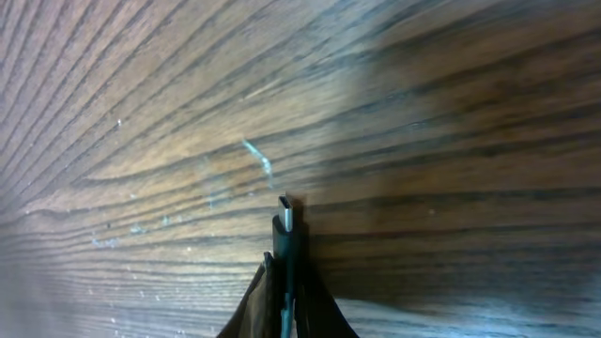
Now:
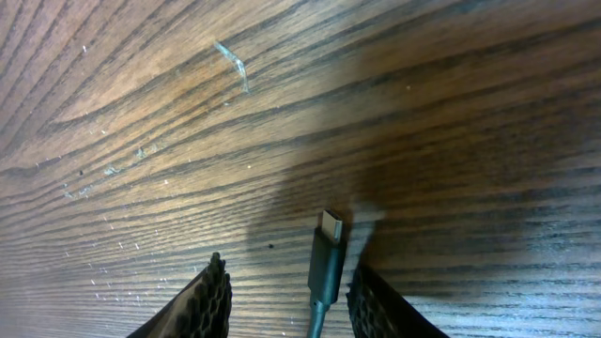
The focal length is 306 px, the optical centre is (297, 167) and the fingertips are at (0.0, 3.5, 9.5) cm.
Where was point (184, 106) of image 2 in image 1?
[210, 188]
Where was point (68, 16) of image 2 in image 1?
[106, 93]
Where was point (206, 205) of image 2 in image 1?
[226, 275]
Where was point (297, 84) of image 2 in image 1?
[320, 189]
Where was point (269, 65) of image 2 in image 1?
[294, 168]
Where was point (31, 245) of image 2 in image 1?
[57, 278]
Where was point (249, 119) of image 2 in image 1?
[272, 211]
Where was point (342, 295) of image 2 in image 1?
out of view
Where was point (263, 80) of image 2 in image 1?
[288, 179]
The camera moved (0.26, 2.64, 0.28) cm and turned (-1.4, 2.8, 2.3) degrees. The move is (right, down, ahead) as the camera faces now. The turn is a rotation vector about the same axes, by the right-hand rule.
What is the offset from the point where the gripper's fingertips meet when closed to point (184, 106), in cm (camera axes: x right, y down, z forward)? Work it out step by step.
In image 1: (210, 188)
Lens distortion: small
With the camera's turn undone = (210, 188) rotated by (1.4, -2.8, -2.3) degrees = (195, 185)
Shift in y = 185 - 106 = 79 px
Pixels from centre = 185 - 167 = 18 px
Depth = (focal length * move down - pixels from centre * move ahead) / shift = (306 * 2.64 - 18 * 0.28) / 79 = (807.84 - 5.04) / 79 = 802.8 / 79 = 10.2 cm
Right of the camera = (x - centre x) * depth / focal length = (184 - 297) * 10.2 / 306 = -3.8 cm
Down from the camera = (y - centre y) * depth / focal length = (106 - 167) * 10.2 / 306 = -2.0 cm
From the fingertips = (right, down, depth) - fingertips = (-3.8, -2.0, 10.2) - (0.0, 3.5, 9.5) = (-3.8, -5.5, 0.7) cm
Is that point where the fingertips would close? no
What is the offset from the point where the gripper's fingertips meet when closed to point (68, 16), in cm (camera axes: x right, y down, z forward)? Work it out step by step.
In image 1: (106, 93)
Lens distortion: small
With the camera's turn undone = (106, 93) rotated by (1.4, -2.8, -2.3) degrees = (80, 91)
Shift in y = 91 - 16 = 75 px
Pixels from centre = 91 - 167 = -76 px
Depth = (focal length * move down - pixels from centre * move ahead) / shift = (306 * 2.64 - (-76) * 0.28) / 75 = (807.84 - (-21.28)) / 75 = 829.12 / 75 = 11.1 cm
Right of the camera ≈ -8.5 cm
Down from the camera ≈ -5.6 cm
From the fingertips = (right, down, depth) - fingertips = (-8.5, -5.6, 11.1) - (0.0, 3.5, 9.5) = (-8.5, -9.1, 1.6) cm
Is that point where the fingertips would close? no
